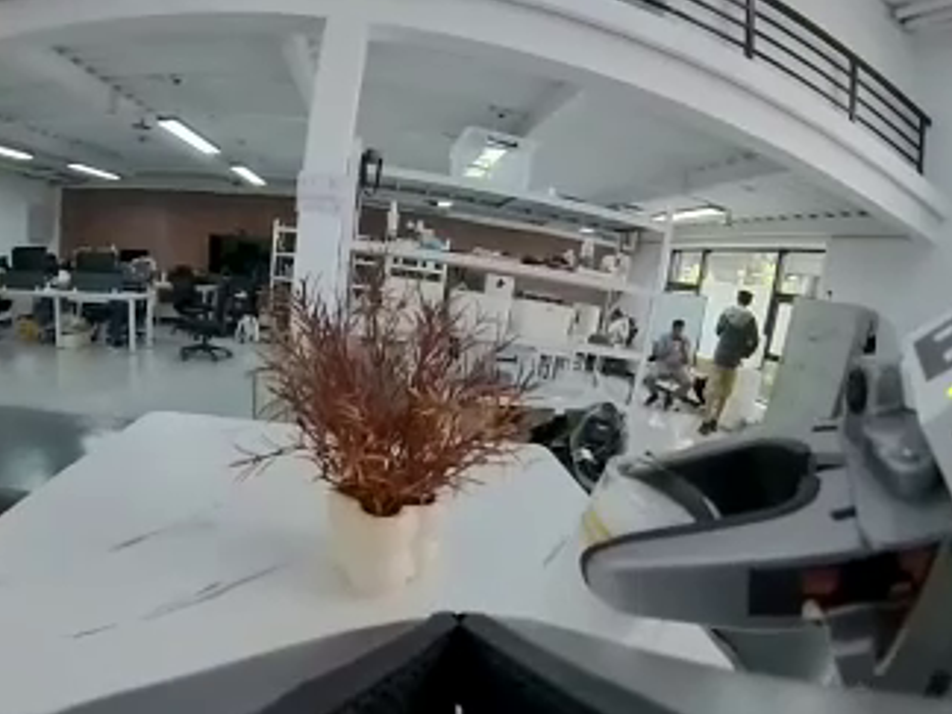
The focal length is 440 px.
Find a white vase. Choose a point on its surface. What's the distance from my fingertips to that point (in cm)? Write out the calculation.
Where the fingertips would meet: at (480, 595), depth ≈ 11.0 cm
White vase: at (374, 553), depth ≈ 35.0 cm
Forward = object depth - fingertip depth = 35.0 - 11.0 = 24.0 cm
Right of the fingertips ≈ -7.0 cm
Down from the fingertips ≈ 8.0 cm
Straight-line distance = √(forward² + right² + down²) = √(24.0² + (-7.0)² + 8.0²) = 26.2 cm
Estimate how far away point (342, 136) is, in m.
2.005
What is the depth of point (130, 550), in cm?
34.1
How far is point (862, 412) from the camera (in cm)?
12.3
